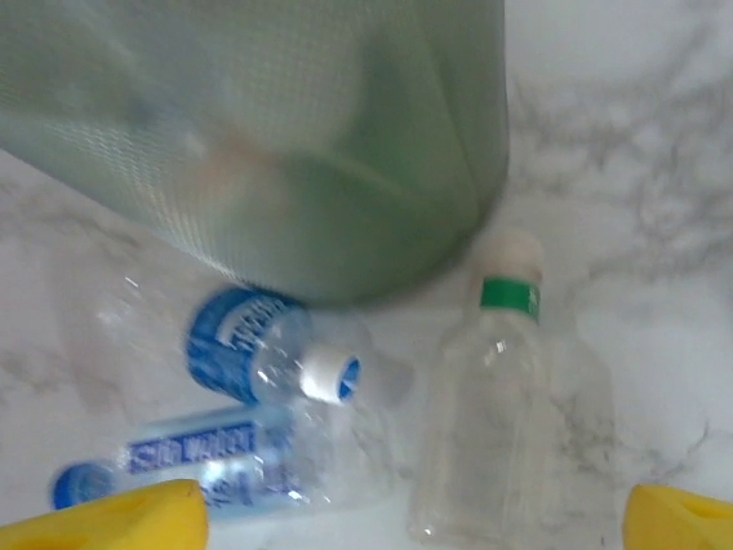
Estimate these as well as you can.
Q: What's the forward offset of the green label seen at (x=509, y=293) from the fingertips along the tool axis? I need it in cm. A rough figure will do.
A: Approximately 17cm.
Q: Along the gripper's axis, how far is the blue cap seen at (x=81, y=483) ahead of the jaws? I need it in cm. A rough figure will do.
A: Approximately 15cm.
Q: Side offset from my fingertips to the green label seen at (x=509, y=293)? I need it in cm. A rough figure will do.
A: Right by 5cm.
Q: How far laterally do the gripper fingers have to travel to be aligned with the blue cap seen at (x=81, y=483)? I need it in cm. A rough figure will do.
A: Left by 19cm.
